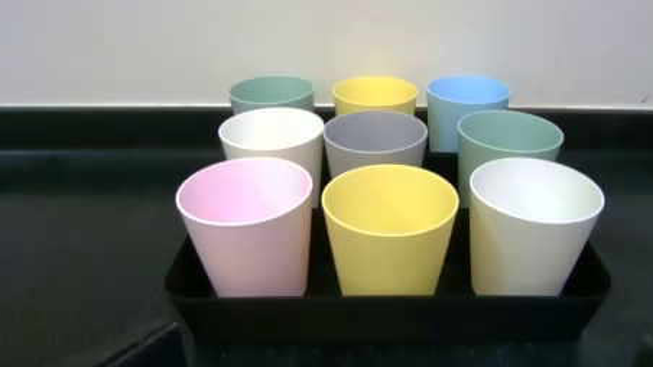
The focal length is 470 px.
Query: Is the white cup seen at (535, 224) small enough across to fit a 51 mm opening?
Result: no
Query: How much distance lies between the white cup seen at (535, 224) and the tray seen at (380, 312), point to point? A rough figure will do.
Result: ~98 mm
